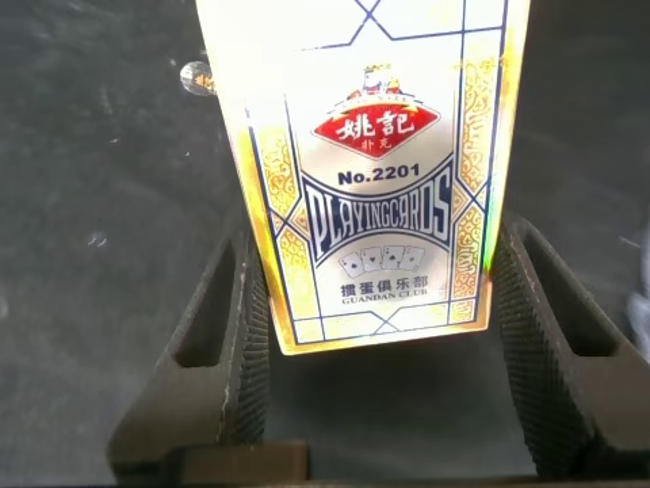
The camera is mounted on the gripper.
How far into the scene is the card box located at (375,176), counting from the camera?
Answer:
approx. 8.9 cm
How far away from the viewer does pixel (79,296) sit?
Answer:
approx. 15.9 cm
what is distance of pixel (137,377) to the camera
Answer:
approx. 17.6 cm
